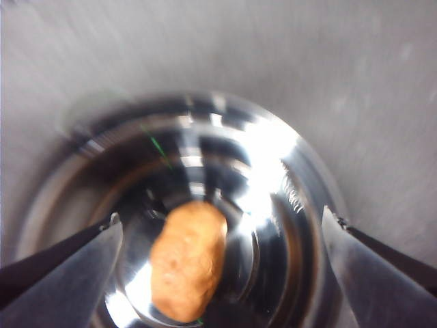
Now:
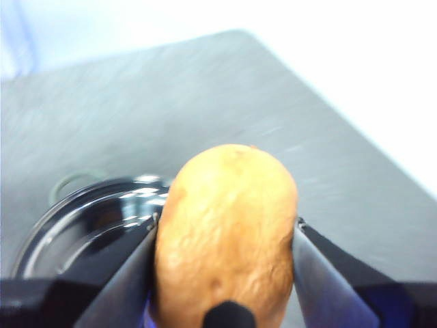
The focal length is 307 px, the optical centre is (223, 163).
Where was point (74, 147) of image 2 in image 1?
[107, 65]
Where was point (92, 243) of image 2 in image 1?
[124, 188]
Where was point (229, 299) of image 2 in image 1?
moved
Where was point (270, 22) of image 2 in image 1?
out of view
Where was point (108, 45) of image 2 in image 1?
out of view
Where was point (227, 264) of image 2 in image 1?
moved
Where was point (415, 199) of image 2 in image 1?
out of view
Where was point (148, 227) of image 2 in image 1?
on the gripper
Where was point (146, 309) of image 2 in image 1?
moved
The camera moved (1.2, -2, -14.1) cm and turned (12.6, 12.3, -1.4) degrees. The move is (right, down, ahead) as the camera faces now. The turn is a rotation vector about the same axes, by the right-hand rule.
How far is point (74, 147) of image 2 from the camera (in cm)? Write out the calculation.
Match in image 1: (107, 65)
Lens distortion: small
With the camera's turn undone = (107, 65) rotated by (-12.6, -12.3, 1.4) degrees = (33, 125)
Shift in x = 33 - 74 = -41 px
Pixels from centre = 33 - 223 = -190 px
Depth = (focal length * move right - pixels from centre * move ahead) / shift = (307 * 1.2 - (-190) * (-14.1)) / (-41) = (368.4 - 2679) / (-41) = -2310.6 / (-41) = 56.4 cm
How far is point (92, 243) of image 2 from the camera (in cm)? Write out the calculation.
Match in image 1: (124, 188)
Lens distortion: small
With the camera's turn undone = (124, 188) rotated by (-12.6, -12.3, 1.4) degrees = (36, 261)
Shift in x = 36 - 92 = -56 px
Pixels from centre = 36 - 223 = -187 px
Depth = (focal length * move right - pixels from centre * move ahead) / shift = (307 * 1.2 - (-187) * (-14.1)) / (-56) = (368.4 - 2636.7) / (-56) = -2268.3 / (-56) = 40.5 cm
